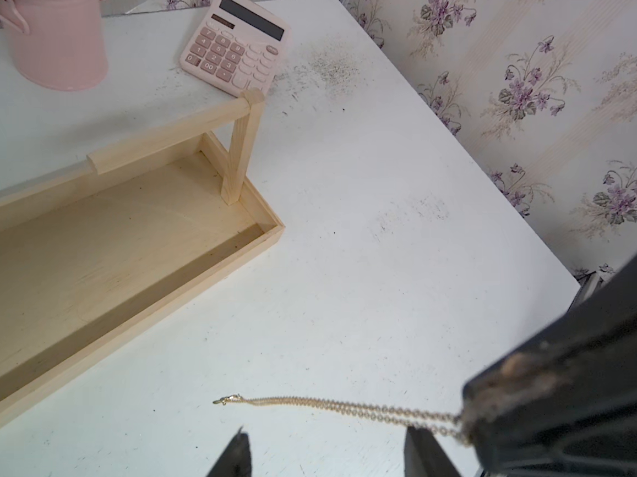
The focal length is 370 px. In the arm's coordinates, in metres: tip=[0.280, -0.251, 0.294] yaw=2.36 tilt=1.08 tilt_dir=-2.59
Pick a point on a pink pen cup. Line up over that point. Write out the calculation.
Pink pen cup: at (49, 16)
Where the gripper would land: (202, 474)
Gap right in the picture ≈ -0.214 m
Gap up in the picture ≈ 0.347 m
Picture right, in the arm's axes = (cos(yaw), sin(yaw)) = (cos(2.36), sin(2.36)) = (-0.710, 0.704)
Picture up, in the arm's axes = (-sin(yaw), cos(yaw)) = (-0.704, -0.710)
Move = gap right × picture right + gap up × picture up = -0.214 × (-0.710, 0.704) + 0.347 × (-0.704, -0.710) = (-0.092, -0.397) m
New position = tip + move = (0.280, -0.251) + (-0.092, -0.397) = (0.188, -0.648) m
Distance to move = √((-0.092)² + (-0.397)²) = 0.408 m
Lined up to begin with (within 0.02 m)? 0.408 ≥ 0.02, so no
